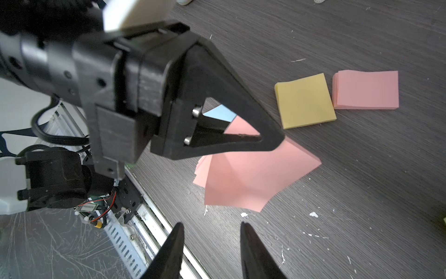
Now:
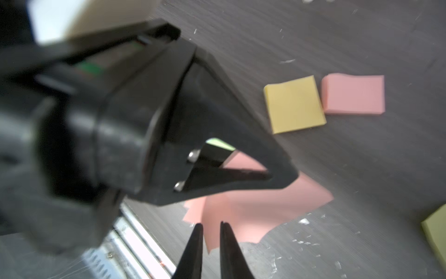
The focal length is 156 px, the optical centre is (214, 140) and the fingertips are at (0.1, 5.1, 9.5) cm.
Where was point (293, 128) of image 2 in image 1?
[302, 124]
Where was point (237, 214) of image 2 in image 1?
[238, 183]
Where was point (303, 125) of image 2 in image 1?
[312, 121]
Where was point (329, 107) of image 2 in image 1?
[339, 103]
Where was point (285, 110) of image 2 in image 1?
[294, 106]
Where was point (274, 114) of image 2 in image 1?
[283, 109]
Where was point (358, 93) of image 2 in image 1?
[370, 89]
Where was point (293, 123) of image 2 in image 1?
[302, 118]
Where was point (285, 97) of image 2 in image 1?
[295, 93]
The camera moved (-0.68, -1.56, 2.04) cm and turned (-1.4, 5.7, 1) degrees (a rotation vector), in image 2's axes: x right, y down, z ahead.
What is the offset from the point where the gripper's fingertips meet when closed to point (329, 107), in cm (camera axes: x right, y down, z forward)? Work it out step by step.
Same point in image 1: (339, 103)
Lens distortion: small
With the camera's turn undone = (339, 103) rotated by (1.4, -5.7, -1) degrees = (315, 100)
Disparity in x = 315 - 329 = -14 px
Pixels from centre = 315 - 214 = 101 px
Depth = (focal length * move right - pixels from centre * move ahead) / disparity = (156 * (-0.68) - 101 * 2.04) / (-14) = (-106.08 - 206.04) / (-14) = -312.12 / (-14) = 22.3 cm
Right of the camera ≈ 16.4 cm
Down from the camera ≈ -4.4 cm
Offset = (right, down, depth) - fingertips = (16.4, -4.4, 22.3) - (0.1, 5.1, 9.5) = (16.3, -9.5, 12.8) cm
Between the fingers? no
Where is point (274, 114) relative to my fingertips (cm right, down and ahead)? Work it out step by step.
Same point in image 1: (283, 109)
Lens distortion: small
With the camera's turn undone = (283, 109) rotated by (1.4, -5.7, -1) degrees = (265, 105)
Disparity in x = 265 - 274 = -9 px, too small to triangulate
Depth by eye ≈ 24.7 cm
Right of the camera = (x - centre x) * depth / focal length = (274 - 214) * 24.7 / 156 = 9.5 cm
Down from the camera = (y - centre y) * depth / focal length = (114 - 140) * 24.7 / 156 = -4.1 cm
Offset = (right, down, depth) - fingertips = (9.5, -4.1, 24.7) - (0.1, 5.1, 9.5) = (9.4, -9.2, 15.2) cm
Between the fingers? no
